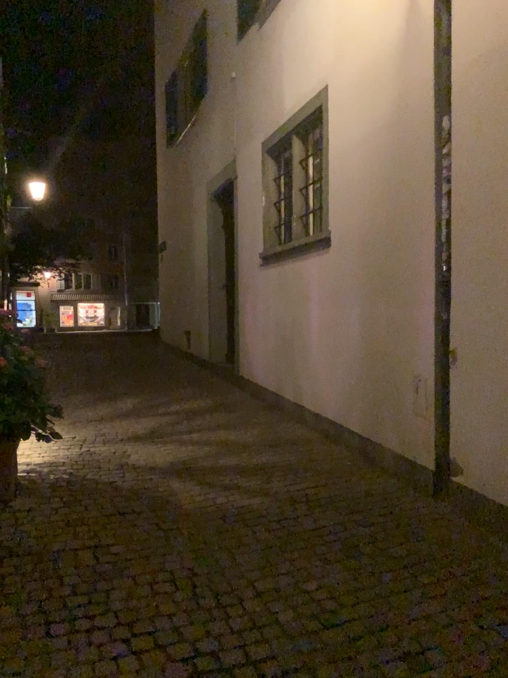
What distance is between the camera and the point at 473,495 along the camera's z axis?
3381mm

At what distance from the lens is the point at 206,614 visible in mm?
2504

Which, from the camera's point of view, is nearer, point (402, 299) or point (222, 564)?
point (222, 564)

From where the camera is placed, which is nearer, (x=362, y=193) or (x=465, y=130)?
(x=465, y=130)

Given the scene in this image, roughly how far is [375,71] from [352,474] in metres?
3.05

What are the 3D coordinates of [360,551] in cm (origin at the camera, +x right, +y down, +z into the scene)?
(57, 118, 304)

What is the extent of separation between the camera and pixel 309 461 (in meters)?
4.55

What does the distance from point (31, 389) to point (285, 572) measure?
2.16 m

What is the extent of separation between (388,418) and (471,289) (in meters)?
1.30

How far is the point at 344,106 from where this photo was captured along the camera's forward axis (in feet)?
15.9

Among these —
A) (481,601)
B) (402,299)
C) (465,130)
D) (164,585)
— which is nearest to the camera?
(481,601)

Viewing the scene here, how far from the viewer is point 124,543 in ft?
10.4

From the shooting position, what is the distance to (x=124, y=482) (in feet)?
13.5

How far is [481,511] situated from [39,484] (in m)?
2.90

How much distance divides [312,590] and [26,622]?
1.28 meters

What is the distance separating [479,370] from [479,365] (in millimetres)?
31

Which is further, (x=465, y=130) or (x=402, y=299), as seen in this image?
(x=402, y=299)

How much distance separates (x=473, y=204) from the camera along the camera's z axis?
3.32 meters

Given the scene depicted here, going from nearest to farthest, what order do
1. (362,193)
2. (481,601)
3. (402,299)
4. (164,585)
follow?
(481,601), (164,585), (402,299), (362,193)

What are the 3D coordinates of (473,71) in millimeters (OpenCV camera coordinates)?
(1268, -1493, 3244)

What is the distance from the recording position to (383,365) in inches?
171

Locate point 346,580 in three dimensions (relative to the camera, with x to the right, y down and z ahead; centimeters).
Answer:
(46, 121, 276)

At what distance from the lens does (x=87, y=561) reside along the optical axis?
9.63 ft
